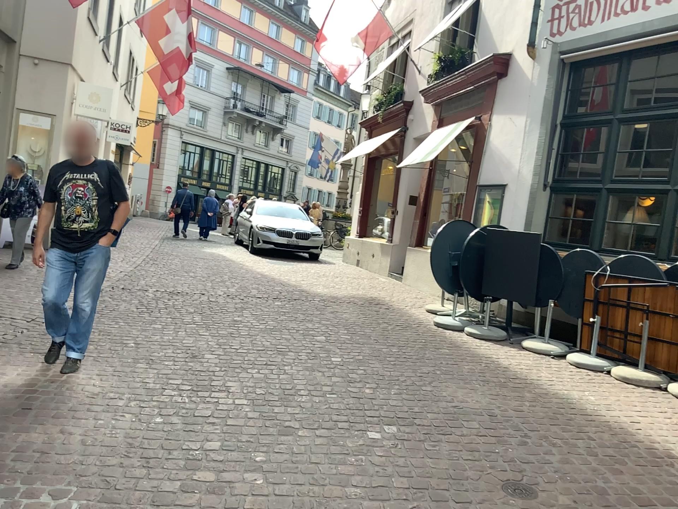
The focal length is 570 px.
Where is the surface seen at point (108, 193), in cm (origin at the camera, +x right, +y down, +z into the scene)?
(-156, -42, 391)

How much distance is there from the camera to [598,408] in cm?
409

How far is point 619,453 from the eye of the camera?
10.8 ft

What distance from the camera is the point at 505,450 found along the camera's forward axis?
3.19 meters

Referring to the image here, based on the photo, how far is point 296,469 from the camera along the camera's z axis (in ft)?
9.09

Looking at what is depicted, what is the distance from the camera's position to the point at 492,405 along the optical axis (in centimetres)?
393

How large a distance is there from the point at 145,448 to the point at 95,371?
1.30 metres

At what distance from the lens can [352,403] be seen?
12.3 feet

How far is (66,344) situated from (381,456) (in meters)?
2.42

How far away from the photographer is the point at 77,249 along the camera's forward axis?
12.6 ft

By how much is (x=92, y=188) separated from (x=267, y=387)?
180 centimetres

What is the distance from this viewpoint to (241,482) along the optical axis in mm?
2605

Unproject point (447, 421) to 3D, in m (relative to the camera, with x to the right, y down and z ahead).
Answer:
(0.72, 1.05, 3.56)

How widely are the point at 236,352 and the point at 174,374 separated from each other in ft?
2.44

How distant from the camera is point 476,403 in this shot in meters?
3.95

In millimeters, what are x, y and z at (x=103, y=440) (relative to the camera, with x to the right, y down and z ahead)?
(-1186, 953, 2910)
